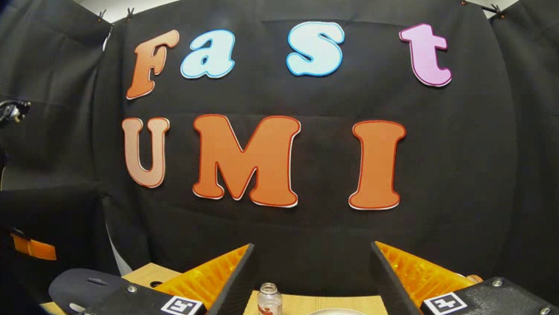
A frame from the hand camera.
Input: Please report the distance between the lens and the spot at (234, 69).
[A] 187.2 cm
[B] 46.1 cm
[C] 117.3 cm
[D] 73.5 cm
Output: [D]
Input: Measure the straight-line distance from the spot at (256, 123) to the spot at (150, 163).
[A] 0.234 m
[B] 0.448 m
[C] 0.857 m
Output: [B]
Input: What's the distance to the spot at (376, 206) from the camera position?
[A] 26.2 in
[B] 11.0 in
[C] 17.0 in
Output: [A]
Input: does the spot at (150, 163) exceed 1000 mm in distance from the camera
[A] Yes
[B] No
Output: [B]
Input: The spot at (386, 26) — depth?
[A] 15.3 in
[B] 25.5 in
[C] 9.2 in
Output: [B]
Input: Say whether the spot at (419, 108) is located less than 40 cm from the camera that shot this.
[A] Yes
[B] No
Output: [B]
